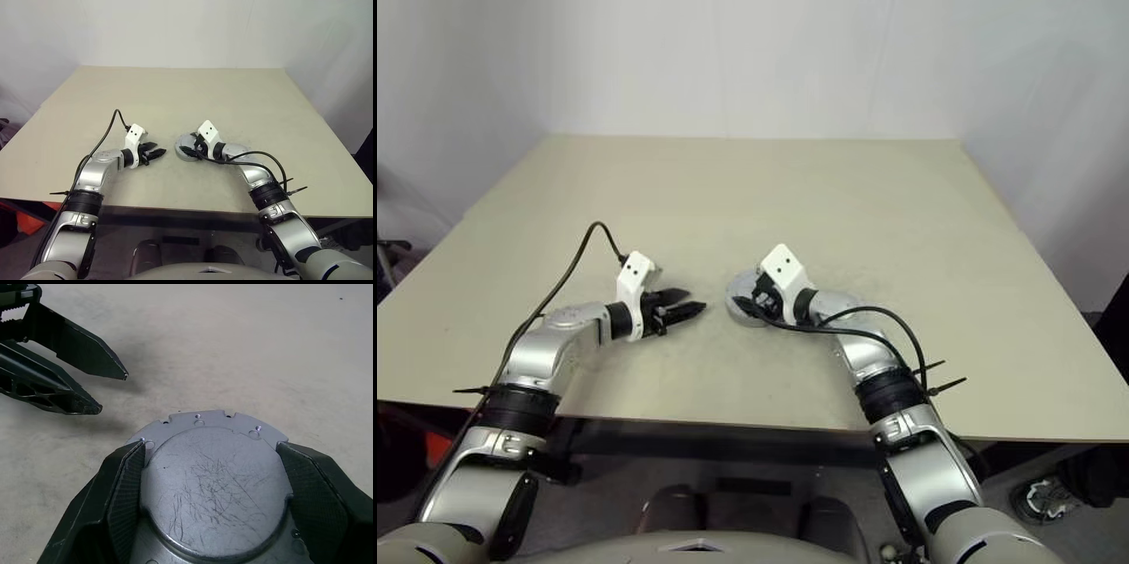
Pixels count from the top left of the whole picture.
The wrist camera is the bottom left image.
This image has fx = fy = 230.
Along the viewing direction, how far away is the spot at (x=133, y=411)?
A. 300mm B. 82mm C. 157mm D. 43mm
C
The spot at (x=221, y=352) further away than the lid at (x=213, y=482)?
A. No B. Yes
B
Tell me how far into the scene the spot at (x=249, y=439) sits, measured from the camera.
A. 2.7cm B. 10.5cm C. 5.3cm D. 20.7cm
B
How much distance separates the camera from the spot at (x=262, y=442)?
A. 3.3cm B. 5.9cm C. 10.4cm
C
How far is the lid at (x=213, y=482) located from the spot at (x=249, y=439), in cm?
2.8cm.
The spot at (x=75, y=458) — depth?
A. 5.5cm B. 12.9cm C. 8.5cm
B
